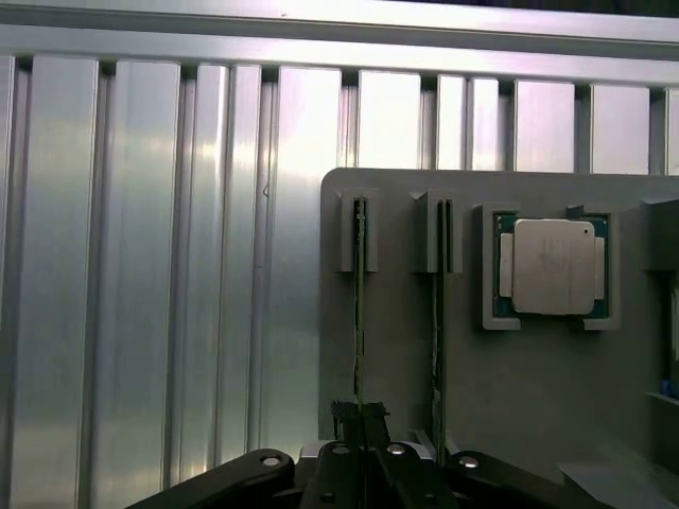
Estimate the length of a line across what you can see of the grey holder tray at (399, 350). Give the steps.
True size ≈ 16.9 cm
Edges: (321, 320), (666, 328)
Size in pixels = sqrt((666 - 321)^2 + (328 - 320)^2) = 345 px
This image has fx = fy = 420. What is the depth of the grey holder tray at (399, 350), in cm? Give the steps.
Distance from the camera = focal length * true size / size in pixels = 420 * 16.9 / 345 = 20.6 cm
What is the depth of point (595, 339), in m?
0.20
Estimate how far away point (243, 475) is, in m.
0.09
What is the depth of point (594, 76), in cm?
21.3
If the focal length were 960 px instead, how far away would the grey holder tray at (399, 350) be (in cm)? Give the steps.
Distance from the camera = focal length * true size / size in pixels = 960 * 16.9 / 345 = 47.0 cm
